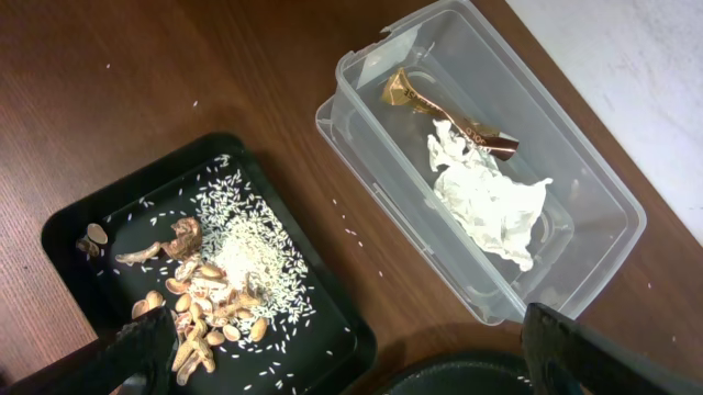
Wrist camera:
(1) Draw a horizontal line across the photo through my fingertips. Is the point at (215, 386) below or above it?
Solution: below
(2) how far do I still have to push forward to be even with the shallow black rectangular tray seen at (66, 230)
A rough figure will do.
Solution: 20 centimetres
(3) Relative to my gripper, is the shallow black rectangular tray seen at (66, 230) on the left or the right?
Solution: left
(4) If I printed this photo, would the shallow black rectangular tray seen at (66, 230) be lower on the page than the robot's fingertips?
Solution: no
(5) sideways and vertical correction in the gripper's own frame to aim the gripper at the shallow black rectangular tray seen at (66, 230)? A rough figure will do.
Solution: 25 centimetres to the left; 9 centimetres down
